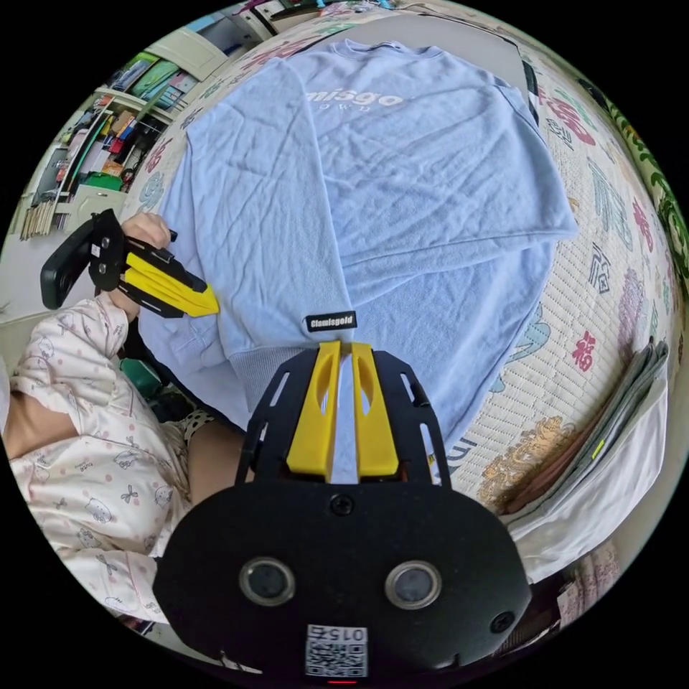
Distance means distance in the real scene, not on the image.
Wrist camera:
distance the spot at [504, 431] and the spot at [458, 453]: Approximately 0.080 meters
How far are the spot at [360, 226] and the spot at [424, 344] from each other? Approximately 0.152 meters
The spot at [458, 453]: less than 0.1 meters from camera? No
